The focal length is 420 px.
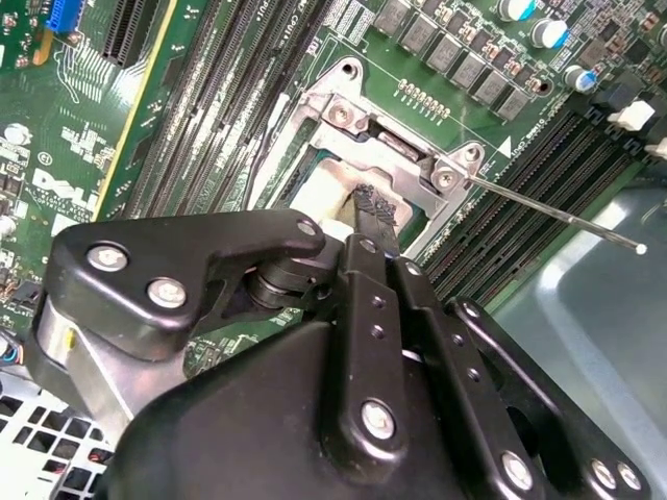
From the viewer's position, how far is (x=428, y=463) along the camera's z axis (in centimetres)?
6.8

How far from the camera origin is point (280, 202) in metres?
0.16

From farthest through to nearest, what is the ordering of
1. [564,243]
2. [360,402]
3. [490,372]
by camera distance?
[564,243] → [490,372] → [360,402]

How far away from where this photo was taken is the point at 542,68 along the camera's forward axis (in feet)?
0.46

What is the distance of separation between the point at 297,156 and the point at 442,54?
60 millimetres

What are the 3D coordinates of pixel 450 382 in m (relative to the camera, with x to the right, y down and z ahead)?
(0.023, 0.026, 0.080)

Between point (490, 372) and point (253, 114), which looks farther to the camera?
point (253, 114)

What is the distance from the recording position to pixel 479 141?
15.5 centimetres

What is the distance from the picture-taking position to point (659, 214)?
0.15 meters

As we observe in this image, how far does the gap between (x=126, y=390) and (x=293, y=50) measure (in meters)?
0.12

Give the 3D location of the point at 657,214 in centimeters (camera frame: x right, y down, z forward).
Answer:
(12.3, -1.3, 15.5)

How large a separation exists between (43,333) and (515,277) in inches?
6.93

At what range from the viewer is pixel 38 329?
7.5 cm

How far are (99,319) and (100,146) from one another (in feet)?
0.37

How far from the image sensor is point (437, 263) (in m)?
0.18

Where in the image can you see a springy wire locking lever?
(552, 214)

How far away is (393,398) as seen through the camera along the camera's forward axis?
67 millimetres

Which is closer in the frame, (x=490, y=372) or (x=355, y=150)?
(x=490, y=372)
